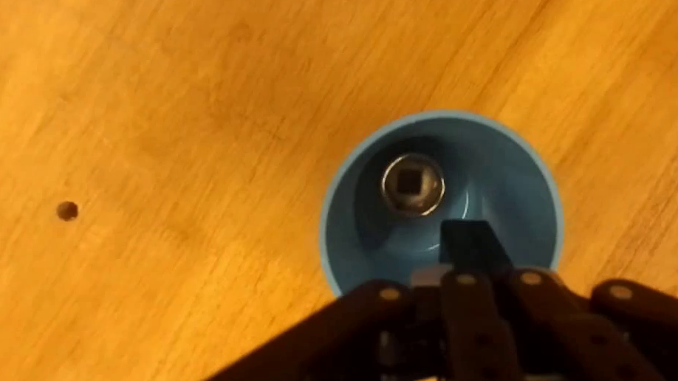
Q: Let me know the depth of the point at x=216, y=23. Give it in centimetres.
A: The depth is 24.7 cm.
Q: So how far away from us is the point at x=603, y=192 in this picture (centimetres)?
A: About 24.9 cm from the camera.
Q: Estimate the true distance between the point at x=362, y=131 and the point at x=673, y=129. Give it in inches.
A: ~5.7 in
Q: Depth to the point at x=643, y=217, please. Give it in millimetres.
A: I'd say 250 mm.
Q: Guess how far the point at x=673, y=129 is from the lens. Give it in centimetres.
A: I'd estimate 24.4 cm.
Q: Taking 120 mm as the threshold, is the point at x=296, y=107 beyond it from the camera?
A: Yes
